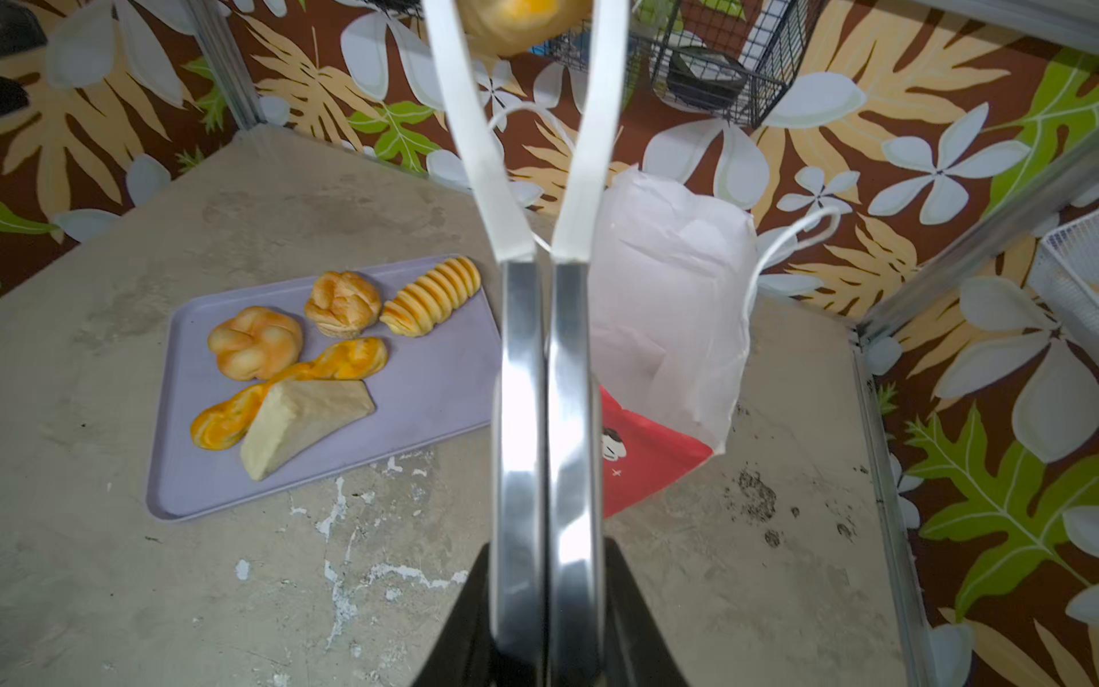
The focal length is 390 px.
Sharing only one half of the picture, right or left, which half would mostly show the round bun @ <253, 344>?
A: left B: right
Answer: A
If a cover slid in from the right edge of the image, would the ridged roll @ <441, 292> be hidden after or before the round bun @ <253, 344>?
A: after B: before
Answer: B
